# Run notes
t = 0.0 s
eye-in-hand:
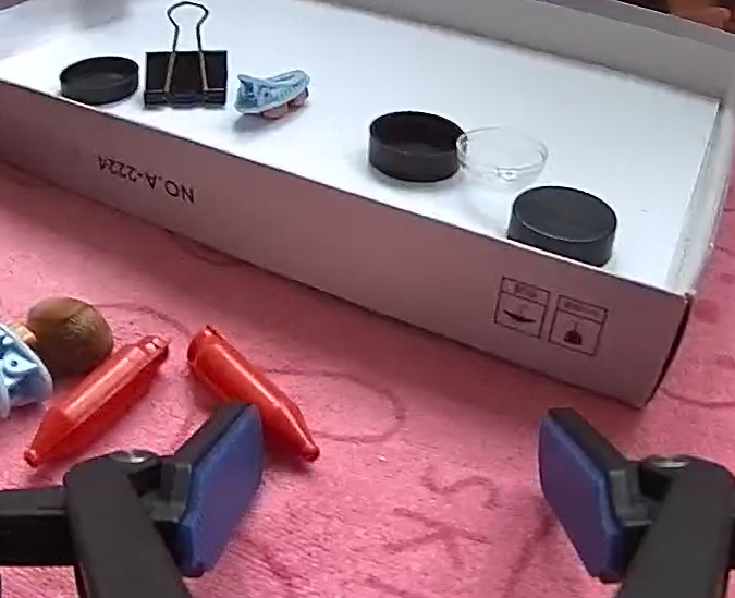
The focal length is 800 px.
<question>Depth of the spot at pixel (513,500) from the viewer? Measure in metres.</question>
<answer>0.170 metres</answer>
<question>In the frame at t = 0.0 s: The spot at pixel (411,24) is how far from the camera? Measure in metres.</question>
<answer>0.390 metres</answer>
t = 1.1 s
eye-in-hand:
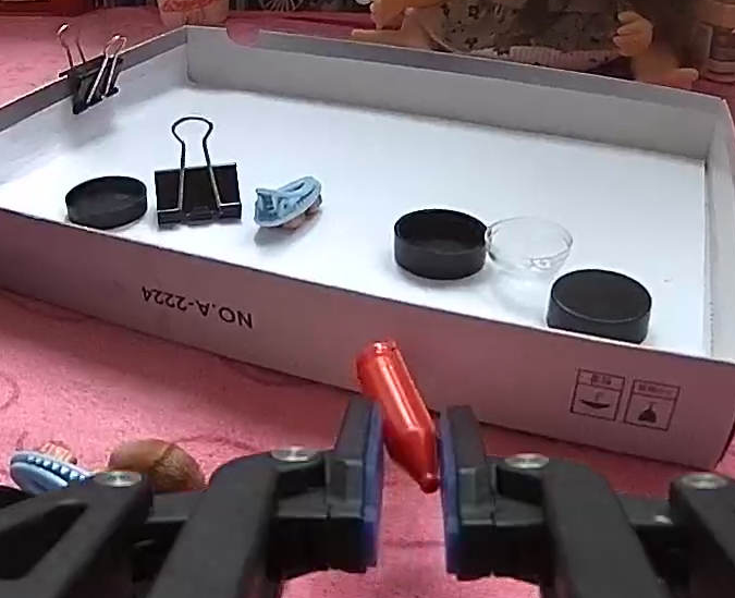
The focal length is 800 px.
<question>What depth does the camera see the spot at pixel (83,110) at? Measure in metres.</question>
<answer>0.374 metres</answer>
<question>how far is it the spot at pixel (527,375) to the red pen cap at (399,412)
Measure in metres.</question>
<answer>0.076 metres</answer>
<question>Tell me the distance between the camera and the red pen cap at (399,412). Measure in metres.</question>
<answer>0.134 metres</answer>
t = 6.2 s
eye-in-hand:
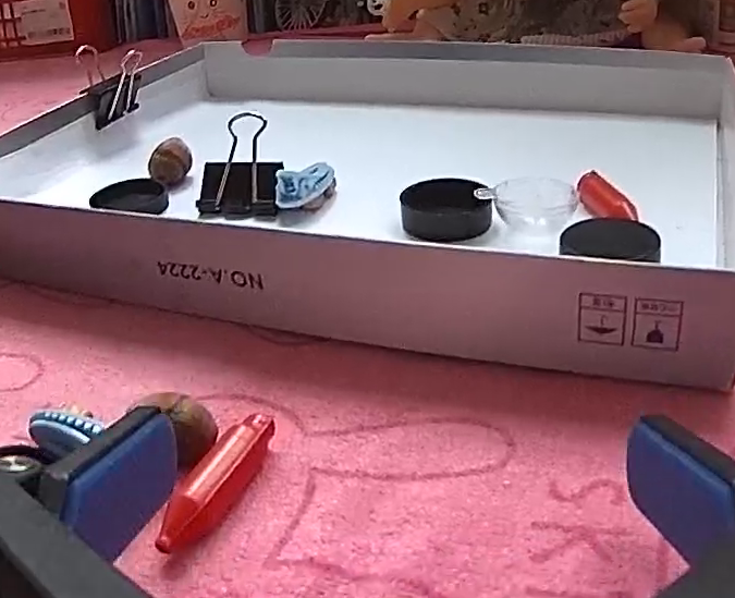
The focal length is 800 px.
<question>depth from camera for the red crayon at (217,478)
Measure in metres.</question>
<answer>0.179 metres</answer>
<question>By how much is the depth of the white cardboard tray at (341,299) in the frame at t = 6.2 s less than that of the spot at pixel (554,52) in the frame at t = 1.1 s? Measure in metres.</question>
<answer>0.254 metres</answer>
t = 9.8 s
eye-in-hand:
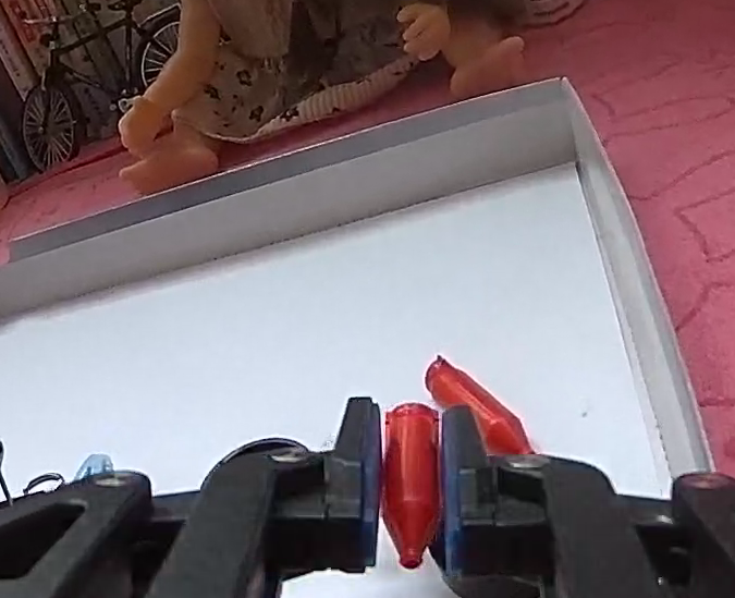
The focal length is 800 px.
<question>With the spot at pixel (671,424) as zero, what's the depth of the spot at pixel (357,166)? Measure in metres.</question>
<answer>0.136 metres</answer>
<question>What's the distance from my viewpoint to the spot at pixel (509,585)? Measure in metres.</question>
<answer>0.159 metres</answer>
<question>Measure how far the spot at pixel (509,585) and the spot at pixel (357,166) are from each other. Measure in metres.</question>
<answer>0.183 metres</answer>
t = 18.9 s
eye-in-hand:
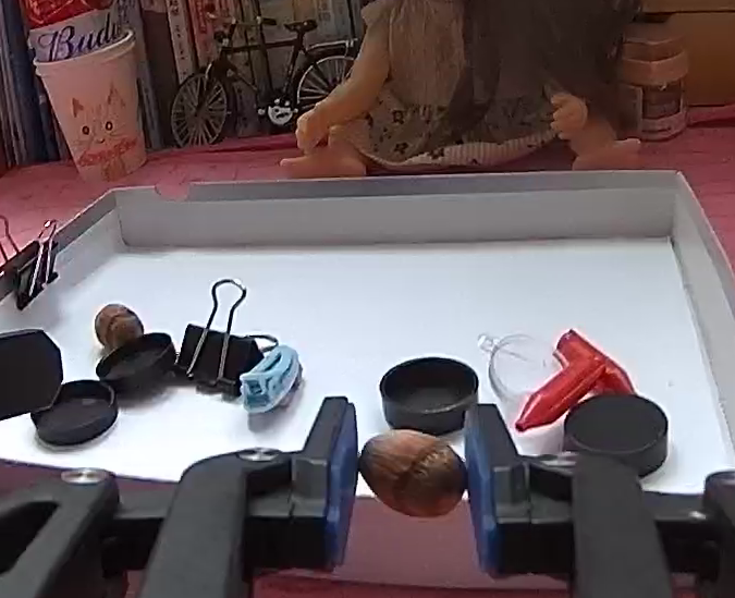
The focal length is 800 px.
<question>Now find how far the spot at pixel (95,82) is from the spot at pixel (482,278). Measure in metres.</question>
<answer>0.334 metres</answer>
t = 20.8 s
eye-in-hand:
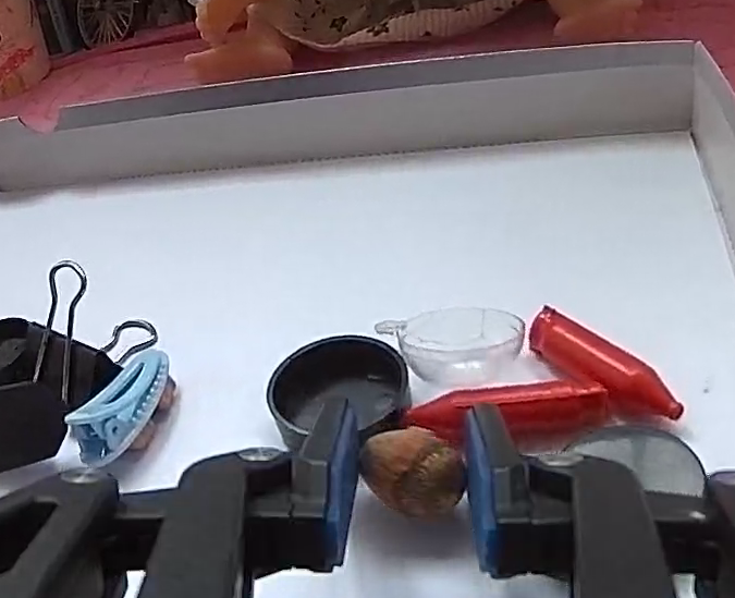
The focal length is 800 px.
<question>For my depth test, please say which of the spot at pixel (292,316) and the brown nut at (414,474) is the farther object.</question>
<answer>the spot at pixel (292,316)</answer>
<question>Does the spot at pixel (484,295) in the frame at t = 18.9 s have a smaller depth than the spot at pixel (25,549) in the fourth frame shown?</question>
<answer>no</answer>
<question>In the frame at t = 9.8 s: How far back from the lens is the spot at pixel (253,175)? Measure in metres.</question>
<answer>0.312 metres</answer>
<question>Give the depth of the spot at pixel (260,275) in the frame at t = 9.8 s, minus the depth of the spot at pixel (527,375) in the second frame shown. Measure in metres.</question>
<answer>0.105 metres</answer>
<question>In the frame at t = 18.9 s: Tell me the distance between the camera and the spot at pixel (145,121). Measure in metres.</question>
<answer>0.632 metres</answer>
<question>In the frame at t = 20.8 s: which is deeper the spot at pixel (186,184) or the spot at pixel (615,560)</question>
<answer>the spot at pixel (186,184)</answer>
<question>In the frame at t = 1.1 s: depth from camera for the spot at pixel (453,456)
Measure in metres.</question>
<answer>0.111 metres</answer>
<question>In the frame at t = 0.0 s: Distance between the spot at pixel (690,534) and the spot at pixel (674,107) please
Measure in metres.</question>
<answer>0.297 metres</answer>
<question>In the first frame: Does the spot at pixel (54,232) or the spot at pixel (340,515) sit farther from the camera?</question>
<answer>the spot at pixel (54,232)</answer>
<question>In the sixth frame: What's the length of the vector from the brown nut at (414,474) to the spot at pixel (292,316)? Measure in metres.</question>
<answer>0.097 metres</answer>
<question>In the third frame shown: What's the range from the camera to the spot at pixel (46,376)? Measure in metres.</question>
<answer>0.231 metres</answer>
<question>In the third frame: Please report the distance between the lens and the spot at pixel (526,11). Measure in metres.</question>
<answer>0.494 metres</answer>
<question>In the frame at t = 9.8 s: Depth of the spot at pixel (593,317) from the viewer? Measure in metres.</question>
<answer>0.223 metres</answer>
